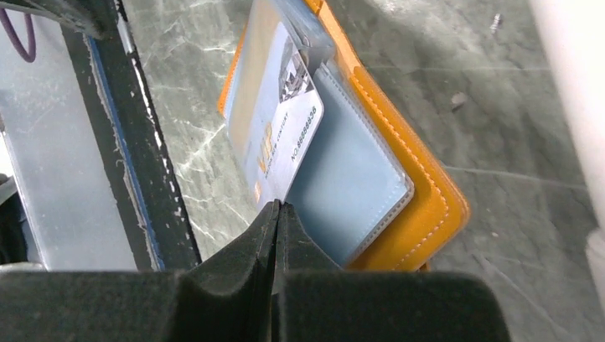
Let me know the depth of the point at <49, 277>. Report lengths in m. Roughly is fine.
Approx. 0.03 m.
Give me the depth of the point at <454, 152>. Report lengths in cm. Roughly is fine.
Approx. 15 cm.
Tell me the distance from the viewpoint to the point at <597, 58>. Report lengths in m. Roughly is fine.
Approx. 0.07 m.
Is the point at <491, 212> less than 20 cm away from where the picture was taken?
Yes.
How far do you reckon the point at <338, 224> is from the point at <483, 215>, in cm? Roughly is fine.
Approx. 7 cm.
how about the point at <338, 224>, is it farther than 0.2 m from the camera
No.
